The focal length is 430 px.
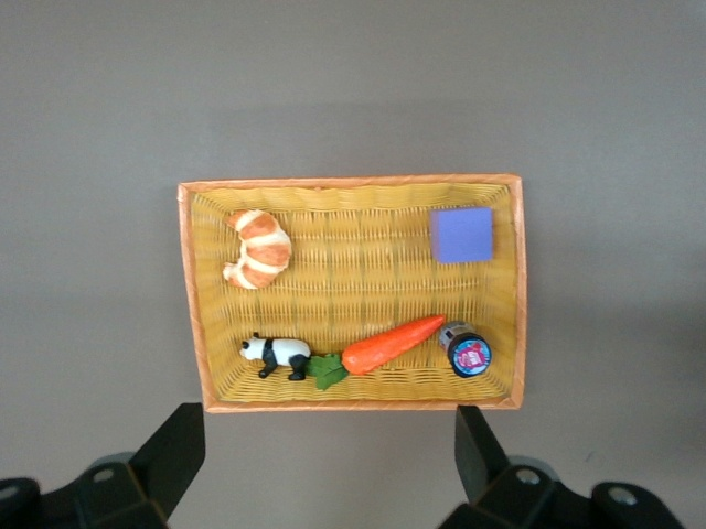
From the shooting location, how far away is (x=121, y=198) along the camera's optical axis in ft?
1.829

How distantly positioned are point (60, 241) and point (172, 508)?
22.26 inches

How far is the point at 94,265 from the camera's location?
0.571 metres

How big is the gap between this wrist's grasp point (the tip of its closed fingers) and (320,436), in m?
0.472

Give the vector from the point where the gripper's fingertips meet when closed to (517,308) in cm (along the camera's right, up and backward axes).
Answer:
(20.3, 1.6, -34.5)

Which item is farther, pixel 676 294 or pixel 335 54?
pixel 676 294

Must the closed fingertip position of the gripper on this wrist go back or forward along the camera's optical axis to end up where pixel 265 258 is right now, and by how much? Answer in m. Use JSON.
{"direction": "forward", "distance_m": 0.359}

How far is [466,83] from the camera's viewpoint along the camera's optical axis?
1.738 feet

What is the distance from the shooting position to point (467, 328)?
0.538 metres

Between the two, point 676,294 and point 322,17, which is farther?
point 676,294

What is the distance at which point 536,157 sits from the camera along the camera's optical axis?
1.778 feet

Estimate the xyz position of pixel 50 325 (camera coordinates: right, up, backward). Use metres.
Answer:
(-0.423, -0.078, -0.585)

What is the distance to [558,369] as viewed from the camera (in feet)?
1.916

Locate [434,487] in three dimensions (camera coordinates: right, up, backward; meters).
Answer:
(0.111, -0.313, -0.608)

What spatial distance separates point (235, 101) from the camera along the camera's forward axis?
537 millimetres

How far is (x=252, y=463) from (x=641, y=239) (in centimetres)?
61.4

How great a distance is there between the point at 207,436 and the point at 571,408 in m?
0.513

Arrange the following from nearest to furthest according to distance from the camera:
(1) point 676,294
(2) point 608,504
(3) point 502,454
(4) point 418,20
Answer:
1. (2) point 608,504
2. (3) point 502,454
3. (4) point 418,20
4. (1) point 676,294

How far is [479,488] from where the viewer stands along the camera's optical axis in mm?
119

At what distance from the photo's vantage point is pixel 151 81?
53.4cm

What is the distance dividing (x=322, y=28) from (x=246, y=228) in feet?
0.866

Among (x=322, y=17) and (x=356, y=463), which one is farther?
(x=356, y=463)

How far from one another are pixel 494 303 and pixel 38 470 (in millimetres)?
689

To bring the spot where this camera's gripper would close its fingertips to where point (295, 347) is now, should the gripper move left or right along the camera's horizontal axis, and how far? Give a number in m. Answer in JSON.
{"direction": "left", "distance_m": 0.070}

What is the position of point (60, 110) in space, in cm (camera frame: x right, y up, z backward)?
(-37.9, 20.3, -54.1)

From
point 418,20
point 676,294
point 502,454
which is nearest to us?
point 502,454

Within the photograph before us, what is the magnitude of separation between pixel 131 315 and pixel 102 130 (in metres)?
0.245
